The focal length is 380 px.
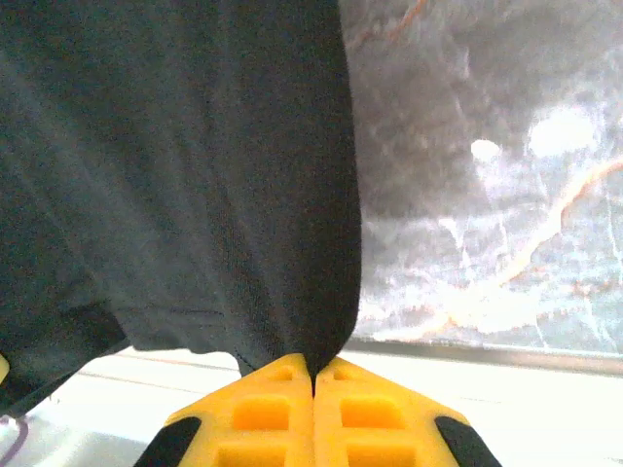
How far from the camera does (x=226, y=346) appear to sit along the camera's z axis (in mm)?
177

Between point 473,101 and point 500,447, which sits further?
point 500,447

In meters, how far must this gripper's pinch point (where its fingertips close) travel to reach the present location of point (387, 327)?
0.062

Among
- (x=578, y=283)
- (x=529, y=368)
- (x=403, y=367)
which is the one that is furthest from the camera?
(x=403, y=367)

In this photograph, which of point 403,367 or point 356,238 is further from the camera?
point 403,367

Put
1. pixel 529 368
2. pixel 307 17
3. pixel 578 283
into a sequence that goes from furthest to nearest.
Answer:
pixel 529 368 → pixel 578 283 → pixel 307 17

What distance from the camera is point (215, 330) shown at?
0.173 metres

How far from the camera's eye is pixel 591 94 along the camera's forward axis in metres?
0.085

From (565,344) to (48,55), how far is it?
19.4 cm

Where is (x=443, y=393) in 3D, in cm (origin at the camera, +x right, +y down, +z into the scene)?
(5.5, 7.0, 16.2)

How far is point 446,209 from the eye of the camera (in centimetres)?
11.2

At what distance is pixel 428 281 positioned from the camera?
130 millimetres

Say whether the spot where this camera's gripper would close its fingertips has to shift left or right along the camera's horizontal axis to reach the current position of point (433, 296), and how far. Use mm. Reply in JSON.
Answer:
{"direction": "right", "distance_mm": 41}

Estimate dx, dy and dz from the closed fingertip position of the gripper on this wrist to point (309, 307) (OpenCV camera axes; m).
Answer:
(-0.002, -0.011, 0.025)

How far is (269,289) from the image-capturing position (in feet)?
0.427

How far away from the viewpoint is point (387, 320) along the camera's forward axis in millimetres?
147

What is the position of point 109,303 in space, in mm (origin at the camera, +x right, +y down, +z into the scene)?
(-103, 36, 189)

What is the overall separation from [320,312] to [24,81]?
0.407 feet

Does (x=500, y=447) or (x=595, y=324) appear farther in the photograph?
(x=500, y=447)

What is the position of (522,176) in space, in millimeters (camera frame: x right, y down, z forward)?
(54, -14, 100)

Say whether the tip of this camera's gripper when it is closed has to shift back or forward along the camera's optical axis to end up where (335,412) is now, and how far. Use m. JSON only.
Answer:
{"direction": "back", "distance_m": 0.028}

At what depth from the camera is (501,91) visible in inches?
3.53

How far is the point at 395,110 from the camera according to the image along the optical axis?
10.0 centimetres

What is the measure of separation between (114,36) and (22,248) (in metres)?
0.115

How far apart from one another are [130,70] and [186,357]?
0.156 metres

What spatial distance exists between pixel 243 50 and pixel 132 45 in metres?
0.039

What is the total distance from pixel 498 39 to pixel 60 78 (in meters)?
0.131
